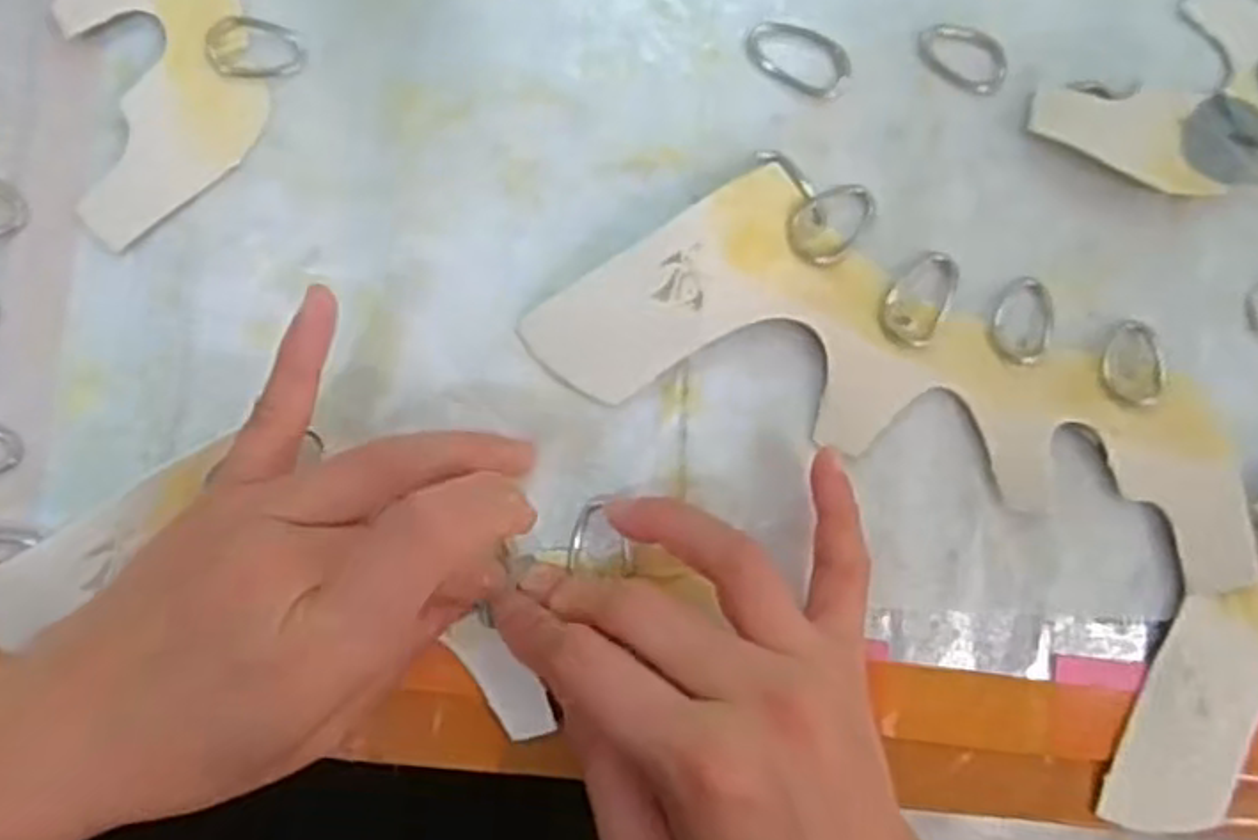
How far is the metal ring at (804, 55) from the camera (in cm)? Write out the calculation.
Endpoints: (747, 34), (844, 82)
Real size ≈ 3.5 cm
Apparent size = √((844 - 747)² + (82 - 34)²) = 108 px
Focal length ≈ 1050 px
Distance from the camera = focal length · real size / apparent size = 1050 · 3.5 / 108 = 34.0 cm
